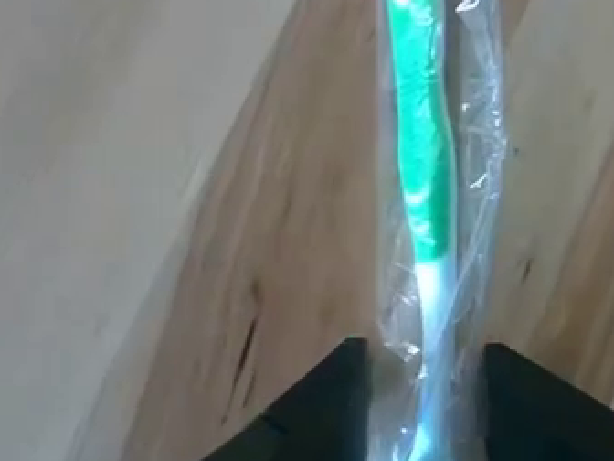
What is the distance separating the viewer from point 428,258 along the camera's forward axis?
0.105m

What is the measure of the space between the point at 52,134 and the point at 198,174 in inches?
1.15

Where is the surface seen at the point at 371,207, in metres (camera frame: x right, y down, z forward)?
(0.013, -0.004, 0.116)

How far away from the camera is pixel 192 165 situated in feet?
0.390

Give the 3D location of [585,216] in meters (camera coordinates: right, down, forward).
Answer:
(0.056, -0.003, 0.114)

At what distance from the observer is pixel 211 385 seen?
109 mm

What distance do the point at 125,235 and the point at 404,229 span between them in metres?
0.053

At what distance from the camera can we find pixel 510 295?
11.1 centimetres

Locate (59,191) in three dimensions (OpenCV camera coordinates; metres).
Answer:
(-0.047, -0.007, 0.119)

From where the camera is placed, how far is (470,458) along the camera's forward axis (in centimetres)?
9.9

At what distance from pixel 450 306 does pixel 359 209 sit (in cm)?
2.6

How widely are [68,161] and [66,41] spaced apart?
2.5cm

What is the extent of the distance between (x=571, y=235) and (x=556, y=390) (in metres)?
0.045

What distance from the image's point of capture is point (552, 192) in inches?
4.53

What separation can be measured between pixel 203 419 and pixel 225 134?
55 millimetres

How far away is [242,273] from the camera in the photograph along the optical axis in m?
0.114

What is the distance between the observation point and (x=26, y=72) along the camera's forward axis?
0.124 m

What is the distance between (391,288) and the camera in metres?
0.112
